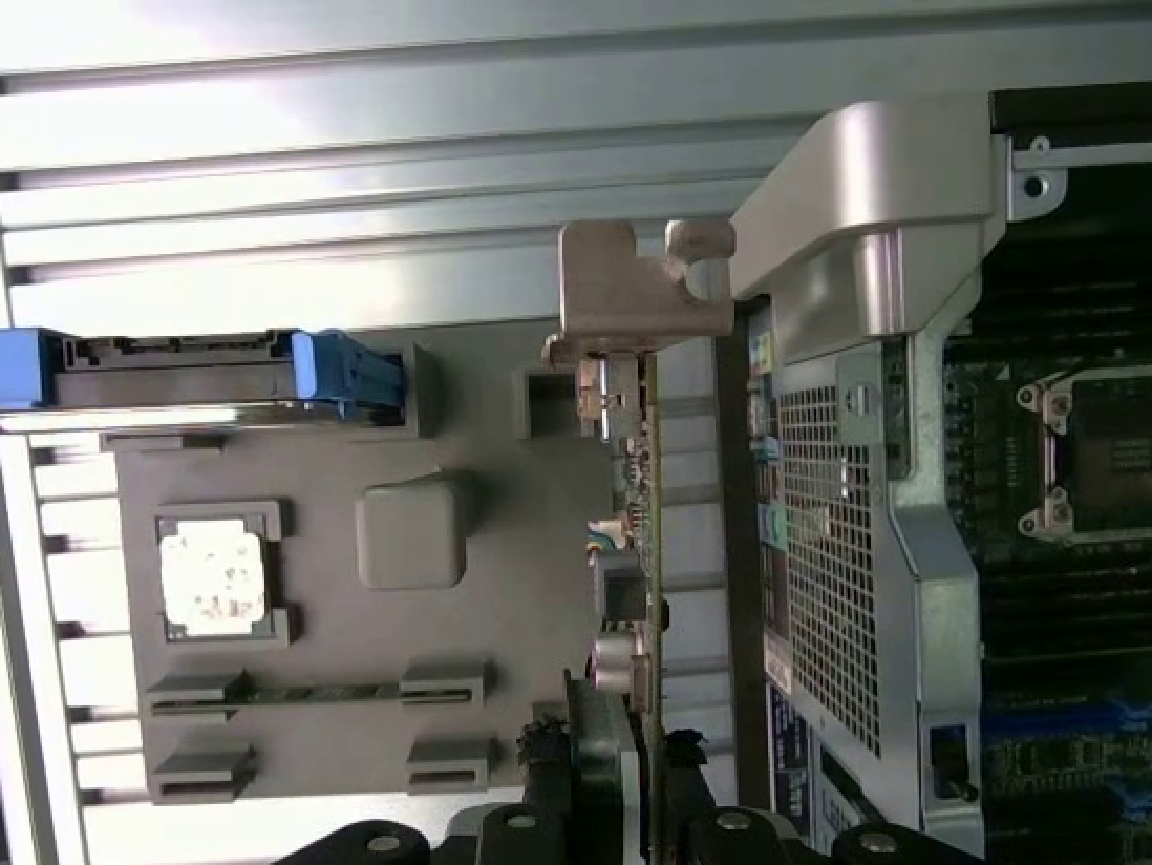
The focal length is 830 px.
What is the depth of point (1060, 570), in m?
0.362
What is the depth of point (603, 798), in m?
0.130
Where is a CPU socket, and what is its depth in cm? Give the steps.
Position in the image: (1134, 435)
Edge pixels: (1119, 369), (1131, 539)
Apparent span = √((1131 − 1119)² + (539 − 369)²) = 170 px
Actual span ≈ 7.4 cm
Depth = focal length × actual span / apparent span = 830 × 7.4 / 170 = 36.1 cm
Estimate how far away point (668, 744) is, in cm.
14.8
